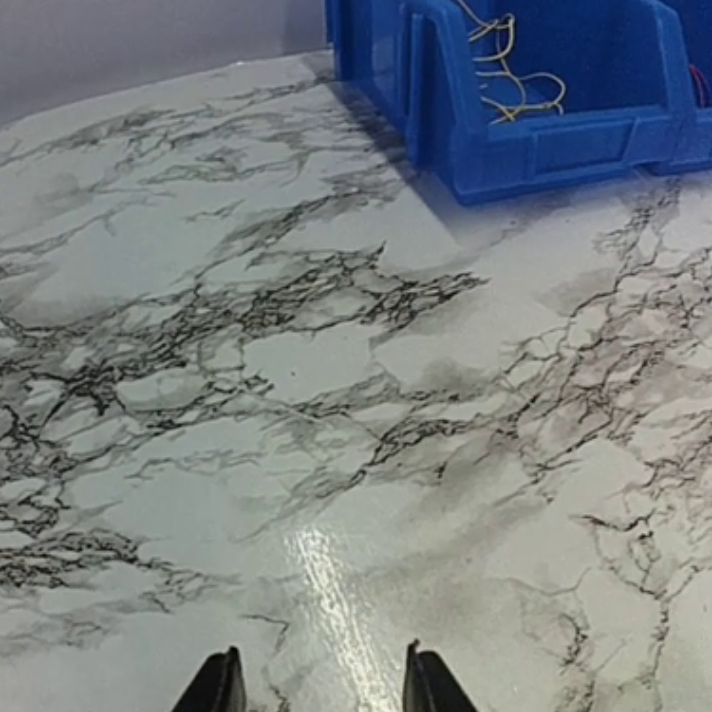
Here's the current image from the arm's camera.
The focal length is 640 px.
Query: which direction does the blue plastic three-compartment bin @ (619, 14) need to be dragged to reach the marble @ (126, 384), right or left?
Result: Left.
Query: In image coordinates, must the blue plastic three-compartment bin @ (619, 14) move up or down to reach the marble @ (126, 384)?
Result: Down.
